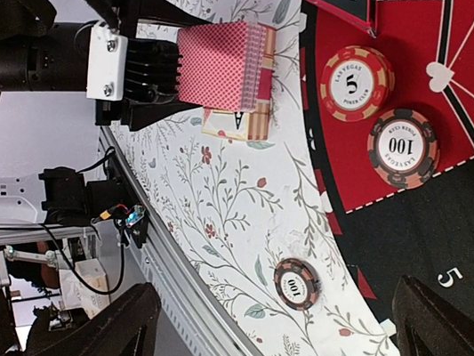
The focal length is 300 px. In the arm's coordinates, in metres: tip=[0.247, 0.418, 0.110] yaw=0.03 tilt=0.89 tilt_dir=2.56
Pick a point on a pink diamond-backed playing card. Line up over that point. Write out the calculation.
Pink diamond-backed playing card: at (220, 62)
Where the gripper would land: (393, 236)
Offset right in the image: about -0.106 m
Offset up in the image: about 0.116 m
Image right, in the arm's axes = (cos(yaw), sin(yaw)) = (cos(0.03), sin(0.03)) = (1.000, 0.030)
Image up, in the arm's axes = (-sin(yaw), cos(yaw)) = (-0.030, 1.000)
Move = offset right * image right + offset up * image up = -0.106 * (1.000, 0.030) + 0.116 * (-0.030, 1.000) = (-0.109, 0.113) m
Goal = tip + move = (0.247, 0.418) + (-0.109, 0.113) = (0.138, 0.531) m
Length of the move = sqrt((-0.109)^2 + 0.113^2) = 0.157 m
Lined up to begin with (within 0.02 m)? 0.157 >= 0.02, so no
